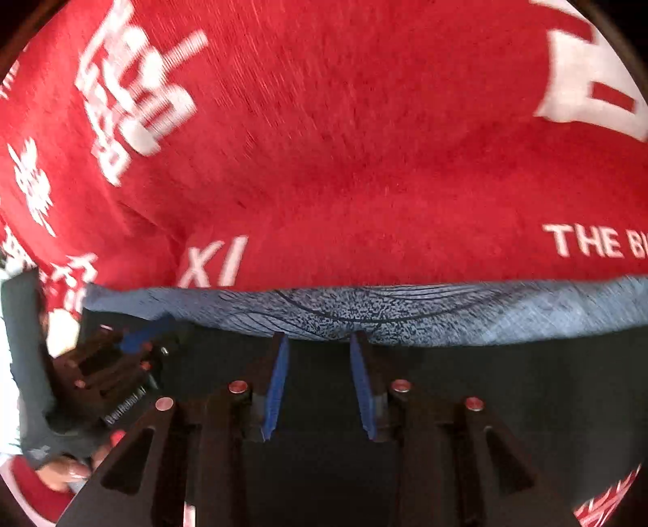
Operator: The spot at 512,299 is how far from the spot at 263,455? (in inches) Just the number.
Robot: 7.5
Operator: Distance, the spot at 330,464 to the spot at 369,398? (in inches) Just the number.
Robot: 3.6
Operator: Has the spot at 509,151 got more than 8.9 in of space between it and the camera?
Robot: no
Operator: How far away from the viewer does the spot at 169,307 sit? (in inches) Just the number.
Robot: 8.8
